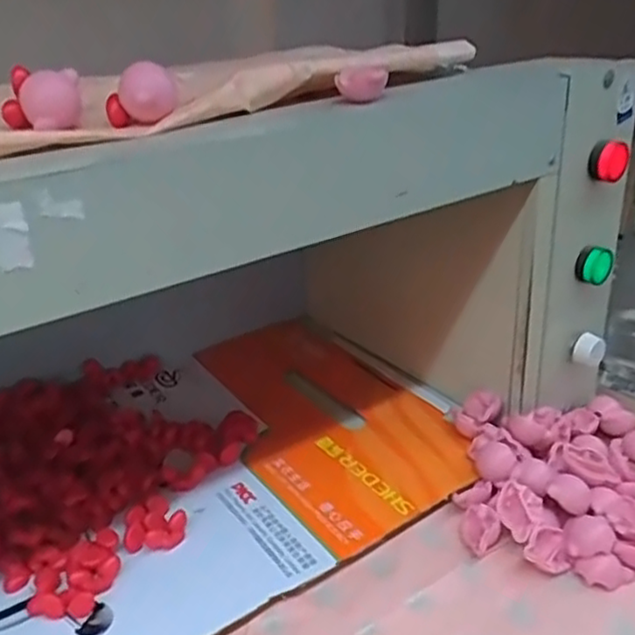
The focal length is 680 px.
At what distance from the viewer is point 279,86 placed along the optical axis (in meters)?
0.368

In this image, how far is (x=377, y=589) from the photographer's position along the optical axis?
415mm

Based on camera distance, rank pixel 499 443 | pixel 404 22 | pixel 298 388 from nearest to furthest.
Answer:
pixel 499 443 → pixel 298 388 → pixel 404 22

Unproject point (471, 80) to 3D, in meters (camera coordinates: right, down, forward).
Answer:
(0.101, -0.156, 0.447)

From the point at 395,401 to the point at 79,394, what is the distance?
271 millimetres

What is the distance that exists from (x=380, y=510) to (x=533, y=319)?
0.177m

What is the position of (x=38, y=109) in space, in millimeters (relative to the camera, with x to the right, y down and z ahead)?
(-137, -102, 333)

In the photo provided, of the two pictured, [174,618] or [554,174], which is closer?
[174,618]

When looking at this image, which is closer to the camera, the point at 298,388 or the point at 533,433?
the point at 533,433

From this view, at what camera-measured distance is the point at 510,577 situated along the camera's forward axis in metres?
0.422

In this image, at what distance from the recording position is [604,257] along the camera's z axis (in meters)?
0.494

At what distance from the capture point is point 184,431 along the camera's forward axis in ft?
1.781

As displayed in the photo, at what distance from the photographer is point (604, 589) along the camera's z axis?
41.3 centimetres

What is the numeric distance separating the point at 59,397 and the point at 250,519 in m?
0.214

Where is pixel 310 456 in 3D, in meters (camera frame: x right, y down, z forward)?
(-0.005, 0.106, 0.521)

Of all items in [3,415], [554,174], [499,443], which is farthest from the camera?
[3,415]

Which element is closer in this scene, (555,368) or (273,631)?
(273,631)

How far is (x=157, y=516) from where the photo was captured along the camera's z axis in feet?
1.501

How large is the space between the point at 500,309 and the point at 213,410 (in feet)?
0.846

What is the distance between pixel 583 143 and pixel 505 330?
150 millimetres

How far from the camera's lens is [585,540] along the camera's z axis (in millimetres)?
426

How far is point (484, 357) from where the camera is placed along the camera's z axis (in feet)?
1.854

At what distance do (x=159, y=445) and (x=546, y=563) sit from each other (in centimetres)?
29.1
